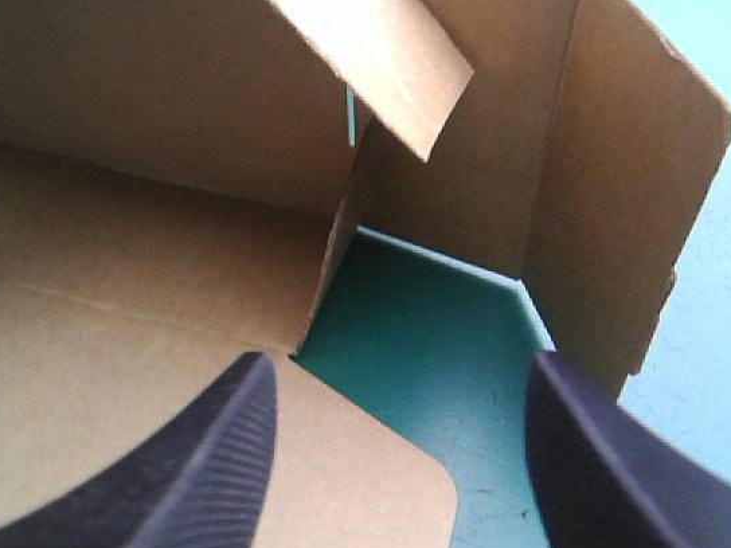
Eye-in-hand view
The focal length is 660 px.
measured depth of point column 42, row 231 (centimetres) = 39.2
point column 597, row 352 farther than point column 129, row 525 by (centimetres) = 22.1
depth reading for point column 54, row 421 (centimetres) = 31.8
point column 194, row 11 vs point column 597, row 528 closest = point column 597, row 528
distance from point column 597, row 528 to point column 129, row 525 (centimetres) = 5.6
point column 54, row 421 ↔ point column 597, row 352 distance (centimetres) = 24.7
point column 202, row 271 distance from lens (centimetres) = 37.4
